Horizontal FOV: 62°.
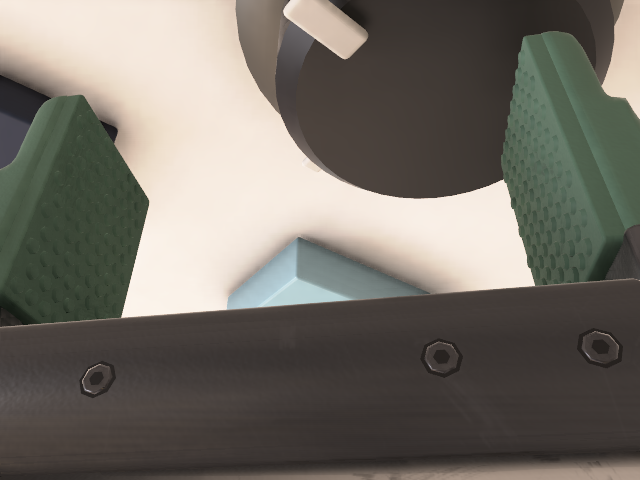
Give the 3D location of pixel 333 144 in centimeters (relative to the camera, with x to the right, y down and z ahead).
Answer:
(0.4, -2.9, 16.0)

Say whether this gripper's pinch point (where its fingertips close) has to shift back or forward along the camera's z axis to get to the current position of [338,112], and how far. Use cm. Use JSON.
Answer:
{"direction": "forward", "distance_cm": 2.2}

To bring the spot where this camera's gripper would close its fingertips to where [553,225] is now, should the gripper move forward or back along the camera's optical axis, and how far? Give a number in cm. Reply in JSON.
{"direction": "back", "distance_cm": 3.1}

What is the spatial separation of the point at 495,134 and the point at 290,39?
6.6 cm

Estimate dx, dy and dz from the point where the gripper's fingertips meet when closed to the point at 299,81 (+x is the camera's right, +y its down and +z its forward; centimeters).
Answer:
(-0.2, -1.6, 1.3)

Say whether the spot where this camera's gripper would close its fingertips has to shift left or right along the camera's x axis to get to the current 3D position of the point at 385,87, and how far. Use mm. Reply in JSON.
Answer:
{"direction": "right", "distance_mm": 21}

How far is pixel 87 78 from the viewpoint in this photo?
229 mm

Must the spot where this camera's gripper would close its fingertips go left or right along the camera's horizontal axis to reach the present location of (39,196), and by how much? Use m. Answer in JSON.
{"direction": "left", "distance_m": 0.050}

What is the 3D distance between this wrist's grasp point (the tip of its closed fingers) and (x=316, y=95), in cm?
2.1

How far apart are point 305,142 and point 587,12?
0.262ft

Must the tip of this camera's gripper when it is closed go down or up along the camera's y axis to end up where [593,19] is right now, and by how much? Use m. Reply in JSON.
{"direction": "up", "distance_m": 0.027}

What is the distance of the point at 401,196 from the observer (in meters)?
0.179

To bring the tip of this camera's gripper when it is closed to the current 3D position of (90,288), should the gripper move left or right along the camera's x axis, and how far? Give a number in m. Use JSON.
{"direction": "left", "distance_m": 0.047}

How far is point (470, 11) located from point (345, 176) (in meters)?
0.063

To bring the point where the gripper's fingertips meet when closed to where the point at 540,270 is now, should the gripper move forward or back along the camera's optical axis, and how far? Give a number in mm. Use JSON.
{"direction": "back", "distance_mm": 18}

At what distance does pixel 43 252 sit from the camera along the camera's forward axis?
100 mm

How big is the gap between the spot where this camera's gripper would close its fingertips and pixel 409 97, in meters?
0.035

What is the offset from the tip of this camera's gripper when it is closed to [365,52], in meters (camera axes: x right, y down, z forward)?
(0.015, -0.021, 0.006)

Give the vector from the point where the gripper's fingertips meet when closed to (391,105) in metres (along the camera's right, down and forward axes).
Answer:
(0.023, -0.011, 0.019)

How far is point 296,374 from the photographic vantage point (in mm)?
64
